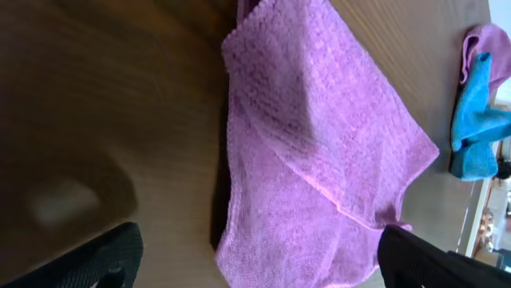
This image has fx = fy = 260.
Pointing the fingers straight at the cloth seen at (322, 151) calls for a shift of 3.9 centimeters to the right and 0.0 centimeters up.
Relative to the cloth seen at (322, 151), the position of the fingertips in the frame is lower.
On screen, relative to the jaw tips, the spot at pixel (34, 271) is lower.
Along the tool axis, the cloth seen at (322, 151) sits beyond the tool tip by 6.7 centimeters.
